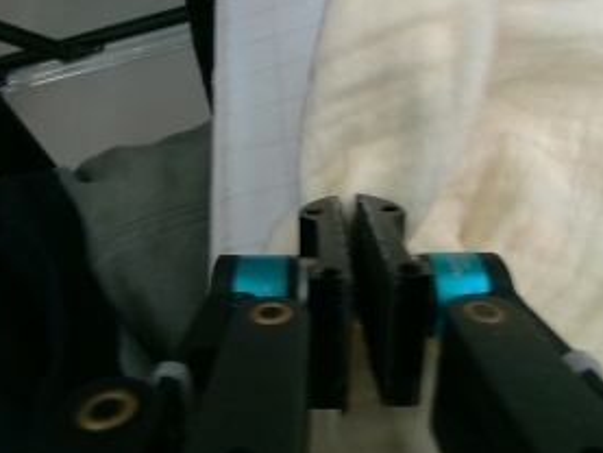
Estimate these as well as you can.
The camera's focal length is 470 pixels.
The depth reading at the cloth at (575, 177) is 138mm.
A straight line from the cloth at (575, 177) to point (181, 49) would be 1268mm long.
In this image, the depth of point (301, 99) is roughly 182mm.
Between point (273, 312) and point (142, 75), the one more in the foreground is point (273, 312).
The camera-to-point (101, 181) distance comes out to 279mm.
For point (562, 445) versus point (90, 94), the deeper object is point (90, 94).
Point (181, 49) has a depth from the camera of 1250mm.
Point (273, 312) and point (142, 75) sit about 1302mm from each other.
